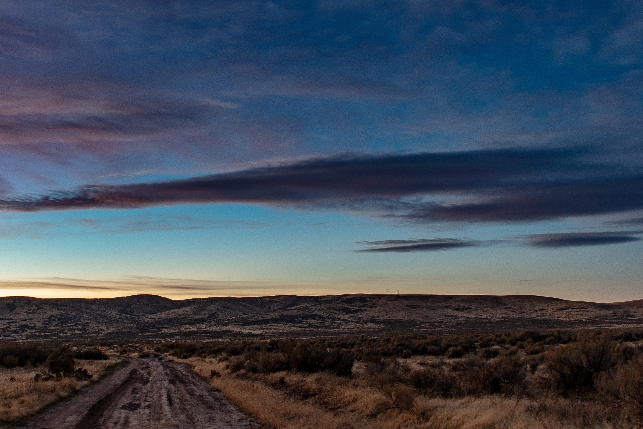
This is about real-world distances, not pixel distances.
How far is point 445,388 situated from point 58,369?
2154 centimetres

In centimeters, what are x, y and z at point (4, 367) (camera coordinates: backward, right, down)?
(-3133, -2254, 1094)

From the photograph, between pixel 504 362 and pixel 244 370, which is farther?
pixel 244 370

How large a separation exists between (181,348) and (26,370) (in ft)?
71.3

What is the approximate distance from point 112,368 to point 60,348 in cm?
520

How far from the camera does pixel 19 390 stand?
18918 mm

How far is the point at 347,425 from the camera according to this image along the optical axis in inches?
483

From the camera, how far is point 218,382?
2302 cm

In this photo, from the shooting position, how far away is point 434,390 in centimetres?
1622

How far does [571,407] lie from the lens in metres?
12.5

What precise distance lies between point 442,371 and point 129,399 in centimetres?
1230

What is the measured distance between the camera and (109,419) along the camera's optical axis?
45.3 feet

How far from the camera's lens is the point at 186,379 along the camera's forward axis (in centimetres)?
2602

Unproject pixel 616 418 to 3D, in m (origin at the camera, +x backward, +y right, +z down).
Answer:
(-11.06, 6.58, 4.60)

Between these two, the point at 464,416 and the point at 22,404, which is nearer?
the point at 464,416

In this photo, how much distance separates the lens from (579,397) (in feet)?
47.6

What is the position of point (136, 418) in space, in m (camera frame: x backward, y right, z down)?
(-13.98, -5.76, 6.36)

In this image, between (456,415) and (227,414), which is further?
(227,414)

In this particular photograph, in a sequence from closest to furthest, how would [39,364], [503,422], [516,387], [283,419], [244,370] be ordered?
[503,422] → [283,419] → [516,387] → [244,370] → [39,364]

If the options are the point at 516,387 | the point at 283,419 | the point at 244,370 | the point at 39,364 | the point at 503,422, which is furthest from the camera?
the point at 39,364

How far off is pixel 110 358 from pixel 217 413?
34792 mm

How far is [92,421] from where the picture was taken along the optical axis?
13.5 meters

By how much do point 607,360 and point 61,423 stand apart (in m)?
17.3
